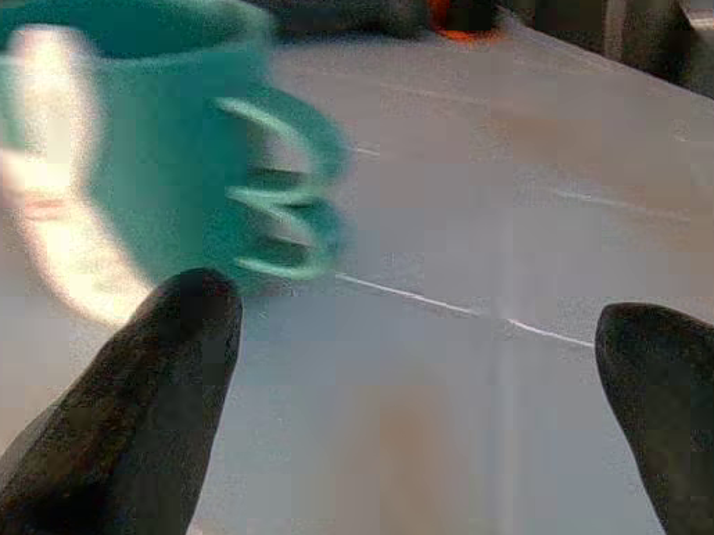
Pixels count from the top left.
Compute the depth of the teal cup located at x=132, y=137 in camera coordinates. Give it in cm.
13.5 centimetres

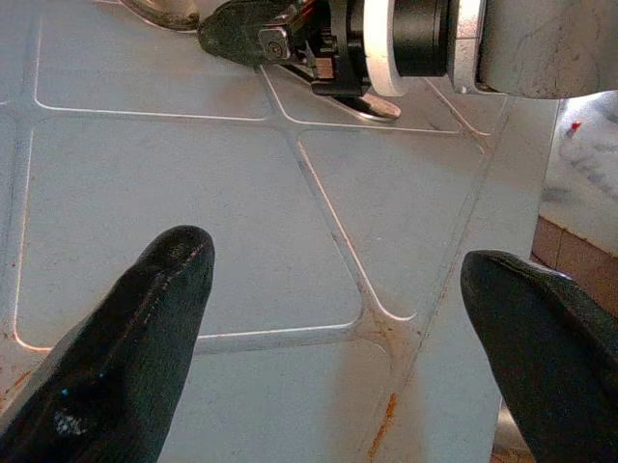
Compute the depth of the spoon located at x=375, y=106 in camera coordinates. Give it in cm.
22.1 centimetres

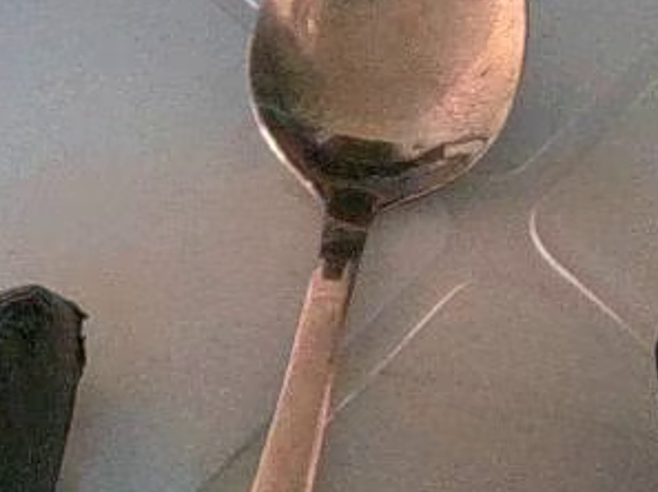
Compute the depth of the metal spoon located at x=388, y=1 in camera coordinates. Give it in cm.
11.7 centimetres

